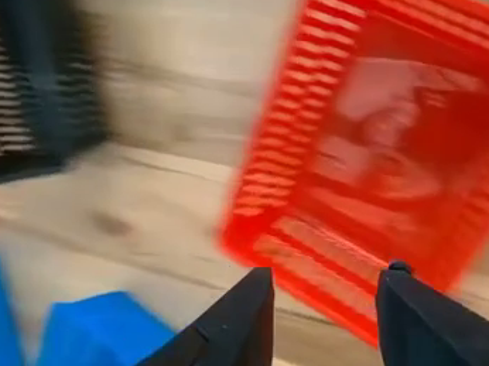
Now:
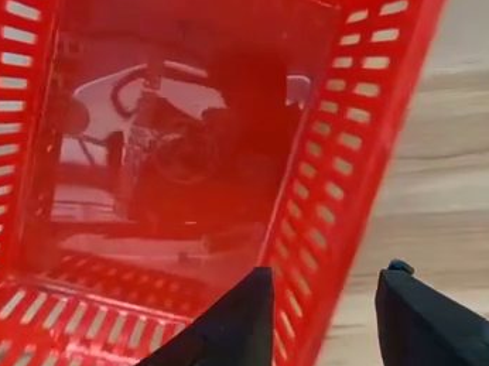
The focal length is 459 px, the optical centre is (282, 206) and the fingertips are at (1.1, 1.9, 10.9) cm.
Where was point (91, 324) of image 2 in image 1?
[319, 245]
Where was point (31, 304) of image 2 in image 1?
[291, 224]
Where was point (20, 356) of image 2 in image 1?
[283, 251]
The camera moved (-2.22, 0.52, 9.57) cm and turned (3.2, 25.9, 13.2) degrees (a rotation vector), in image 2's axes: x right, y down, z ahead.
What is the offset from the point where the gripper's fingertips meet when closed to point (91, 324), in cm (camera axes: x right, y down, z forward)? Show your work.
Match in image 1: (319, 245)
Lens distortion: small
Without the rotation = (319, 245) rotated by (-3.2, -25.9, -13.2) degrees = (117, 290)
Disparity in y = 290 - 324 = -34 px
Pixels from centre = 290 - 206 = 84 px
Depth = (focal length · move down - pixels from centre · move ahead) / disparity = (459 · 0.52 - 84 · 9.57) / (-34) = (238.68 - 803.88) / (-34) = -565.2 / (-34) = 16.6 cm
Right of the camera = (x - centre x) · depth / focal length = (91 - 282) · 16.6 / 459 = -6.9 cm
Down from the camera = (y - centre y) · depth / focal length = (324 - 206) · 16.6 / 459 = 4.3 cm
Offset = (right, down, depth) - fingertips = (-6.9, 4.3, 16.6) - (1.1, 1.9, 10.9) = (-8.0, 2.4, 5.7) cm
Between the fingers? no
